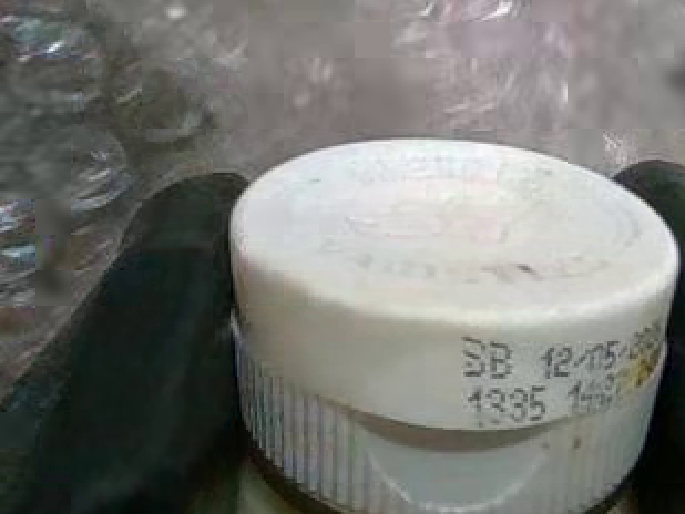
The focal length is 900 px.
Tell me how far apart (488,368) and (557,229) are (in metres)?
0.02

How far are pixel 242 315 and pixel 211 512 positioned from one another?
0.01 m

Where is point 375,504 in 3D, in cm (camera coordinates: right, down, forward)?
(0.2, 1.7, 6.6)

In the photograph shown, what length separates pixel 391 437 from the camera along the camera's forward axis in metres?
0.06

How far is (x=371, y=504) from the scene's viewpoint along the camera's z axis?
6.6 cm

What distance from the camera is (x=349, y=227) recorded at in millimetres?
72

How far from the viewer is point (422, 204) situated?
0.08 meters

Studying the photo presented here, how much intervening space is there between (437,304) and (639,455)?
0.99 inches

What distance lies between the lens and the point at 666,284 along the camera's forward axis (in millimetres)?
66

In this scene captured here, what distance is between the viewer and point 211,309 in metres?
0.07

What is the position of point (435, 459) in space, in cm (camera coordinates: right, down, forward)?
(0.6, 1.4, 6.4)

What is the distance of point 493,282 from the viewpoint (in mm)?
63

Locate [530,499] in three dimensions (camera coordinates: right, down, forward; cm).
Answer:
(1.3, 1.7, 6.6)

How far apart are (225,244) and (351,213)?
1.1 centimetres

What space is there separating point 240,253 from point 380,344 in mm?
14

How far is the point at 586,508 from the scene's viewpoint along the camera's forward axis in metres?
0.07

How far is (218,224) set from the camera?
77 millimetres

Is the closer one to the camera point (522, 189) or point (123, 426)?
point (123, 426)

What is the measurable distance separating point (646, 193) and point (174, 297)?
45mm
